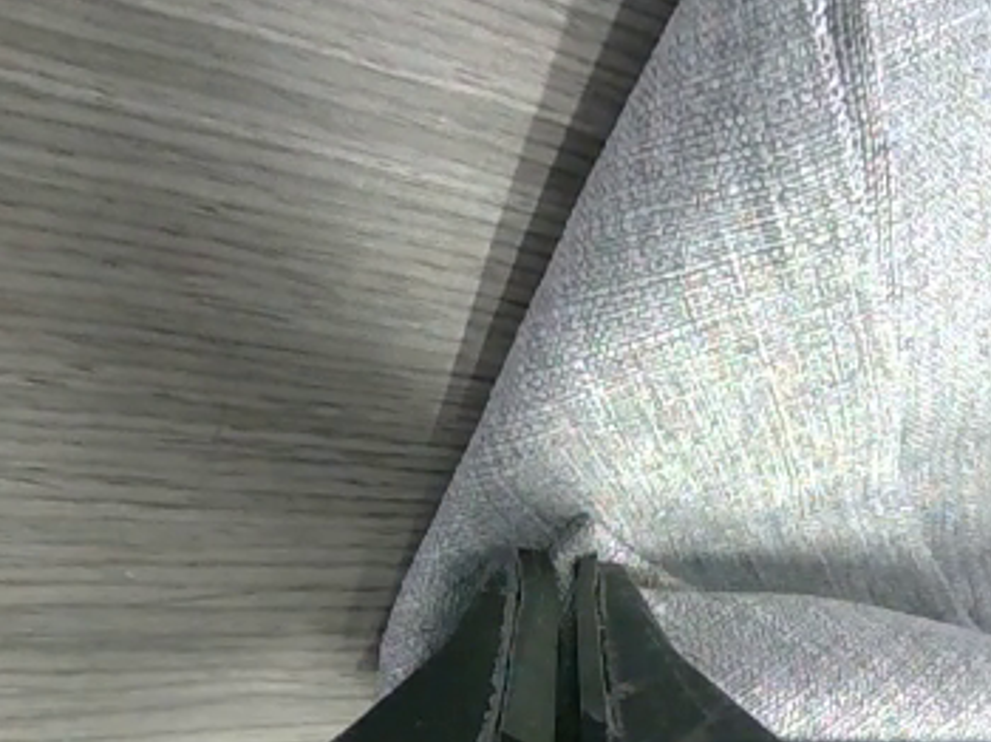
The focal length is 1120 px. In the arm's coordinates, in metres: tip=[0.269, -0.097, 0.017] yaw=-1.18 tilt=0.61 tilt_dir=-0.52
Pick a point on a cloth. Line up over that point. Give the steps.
Cloth: pixel (969, 346)
Where the gripper would land: (540, 553)
Offset right in the picture ≈ 0.075 m
Offset up in the picture ≈ 0.017 m
Picture right, in the arm's axes = (cos(yaw), sin(yaw)) = (cos(-1.18), sin(-1.18)) = (0.381, -0.925)
Picture up, in the arm's axes = (-sin(yaw), cos(yaw)) = (0.925, 0.381)
Move = offset right * picture right + offset up * picture up = 0.075 * (0.381, -0.925) + 0.017 * (0.925, 0.381) = (0.044, -0.063) m
New position = tip + move = (0.269, -0.097) + (0.044, -0.063) = (0.313, -0.160) m
Length of the move = sqrt(0.044^2 + (-0.063)^2) = 0.077 m
Lined up before the move (within 0.02 m)? 0.077 >= 0.02, so no
